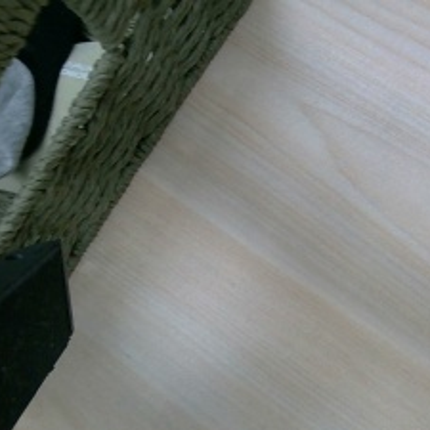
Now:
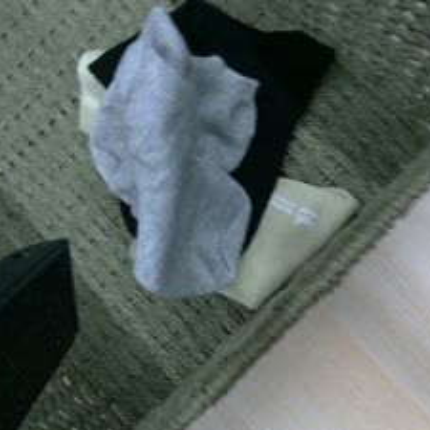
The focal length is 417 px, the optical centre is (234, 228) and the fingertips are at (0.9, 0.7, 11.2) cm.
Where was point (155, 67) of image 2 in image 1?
out of view
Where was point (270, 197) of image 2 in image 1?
[63, 66]
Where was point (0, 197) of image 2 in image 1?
out of view
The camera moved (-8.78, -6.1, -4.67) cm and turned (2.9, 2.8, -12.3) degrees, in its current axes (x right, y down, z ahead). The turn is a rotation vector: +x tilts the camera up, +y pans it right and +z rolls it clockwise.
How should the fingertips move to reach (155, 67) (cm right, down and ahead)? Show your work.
Match in image 1: out of view, so can't triangulate
Depth by eye ≈ 15.7 cm
Right of the camera = (x - centre x) × depth / focal length = (155 - 234) × 15.7 / 417 = -3.0 cm
Down from the camera = (y - centre y) × depth / focal length = (67 - 228) × 15.7 / 417 = -6.1 cm
From the fingertips = (right, down, depth) - fingertips = (-3.0, -6.1, 15.7) - (0.9, 0.7, 11.2) = (-3.9, -6.8, 4.5) cm
Would closing now pinch that exact spot? no
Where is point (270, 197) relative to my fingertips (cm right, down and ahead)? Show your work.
Match in image 1: (63, 66)
Lens distortion: small
With the camera's turn undone = (63, 66) rotated by (-2.9, -2.8, 12.3) degrees = (79, 52)
Parallax in x = 79 - 270 = -191 px
Pixels from centre = 79 - 234 = -155 px
Depth = (focal length × move right - pixels from centre × move ahead) / parallax = (417 × (-8.78) - (-155) × (-4.67)) / (-191) = (-3661.26 - 723.85) / (-191) = -4385.11 / (-191) = 23.0 cm
Right of the camera = (x - centre x) × depth / focal length = (270 - 234) × 23.0 / 417 = 2.0 cm
Down from the camera = (y - centre y) × depth / focal length = (197 - 228) × 23.0 / 417 = -1.7 cm
From the fingertips = (right, down, depth) - fingertips = (2.0, -1.7, 23.0) - (0.9, 0.7, 11.2) = (1.1, -2.4, 11.8) cm
Would closing now pinch that exact spot? no
